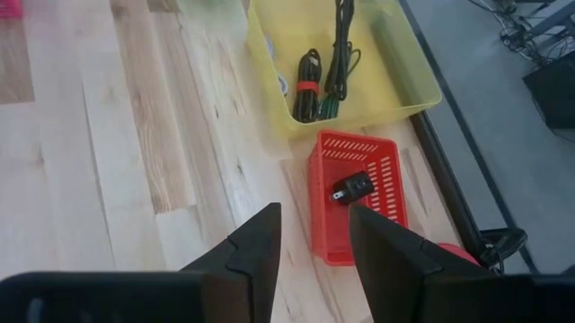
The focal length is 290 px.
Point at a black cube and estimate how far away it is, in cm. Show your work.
Position in the image: (349, 187)
Opposite edges: (331, 198), (370, 180)
Size in pixels = sqrt((370 - 331)^2 + (198 - 180)^2) = 43 px
Real size: about 5.6 cm
Distance from the camera = focal length * real size / size in pixels = 290 * 5.6 / 43 = 37.8 cm
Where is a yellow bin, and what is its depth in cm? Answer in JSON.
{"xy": [409, 81], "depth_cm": 46.7}
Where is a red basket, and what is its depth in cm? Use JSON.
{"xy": [368, 194], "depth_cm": 39.9}
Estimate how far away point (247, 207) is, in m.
0.344
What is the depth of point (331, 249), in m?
0.352
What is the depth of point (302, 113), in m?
0.388
